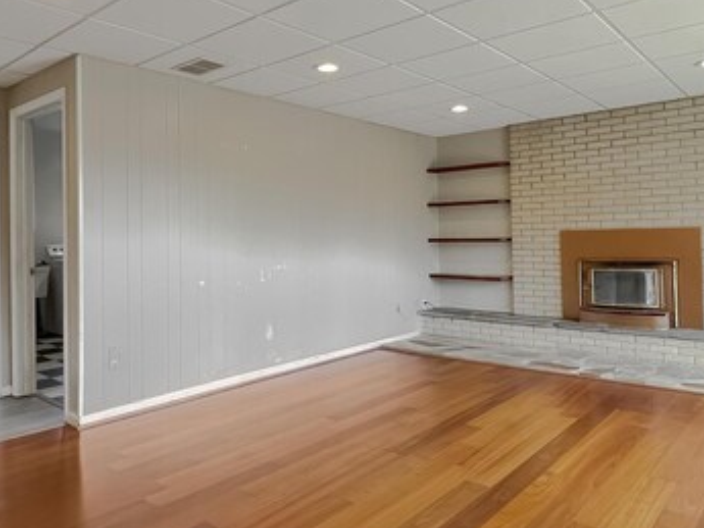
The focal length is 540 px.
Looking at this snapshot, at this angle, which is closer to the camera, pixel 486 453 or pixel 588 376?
pixel 486 453

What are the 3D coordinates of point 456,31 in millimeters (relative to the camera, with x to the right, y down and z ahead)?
(637, -1463, 3432)

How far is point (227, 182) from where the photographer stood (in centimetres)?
454

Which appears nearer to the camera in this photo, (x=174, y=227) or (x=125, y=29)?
(x=125, y=29)

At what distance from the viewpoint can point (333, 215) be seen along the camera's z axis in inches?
223

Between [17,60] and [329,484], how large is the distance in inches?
135

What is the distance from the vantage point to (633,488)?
113 inches

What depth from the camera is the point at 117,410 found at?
148 inches

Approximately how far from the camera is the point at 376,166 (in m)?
6.22

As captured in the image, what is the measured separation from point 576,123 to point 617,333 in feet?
7.58

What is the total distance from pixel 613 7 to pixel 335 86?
2155 millimetres

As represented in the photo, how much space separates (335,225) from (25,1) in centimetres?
354

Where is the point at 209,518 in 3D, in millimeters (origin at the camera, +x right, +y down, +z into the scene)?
(-649, 1137, 2431)

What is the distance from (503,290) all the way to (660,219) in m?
1.81

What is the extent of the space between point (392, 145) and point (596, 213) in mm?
2338

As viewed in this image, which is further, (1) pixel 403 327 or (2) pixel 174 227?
(1) pixel 403 327

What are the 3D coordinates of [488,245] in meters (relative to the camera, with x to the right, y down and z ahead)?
(1.66, -0.24, 6.95)

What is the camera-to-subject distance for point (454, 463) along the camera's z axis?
3.10m

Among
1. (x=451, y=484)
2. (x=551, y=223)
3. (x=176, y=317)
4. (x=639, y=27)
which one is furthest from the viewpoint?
(x=551, y=223)

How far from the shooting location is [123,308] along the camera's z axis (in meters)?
3.78

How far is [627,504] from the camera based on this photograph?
2.69 m

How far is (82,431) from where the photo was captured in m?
3.49

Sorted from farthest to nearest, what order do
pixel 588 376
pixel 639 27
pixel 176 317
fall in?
1. pixel 588 376
2. pixel 176 317
3. pixel 639 27
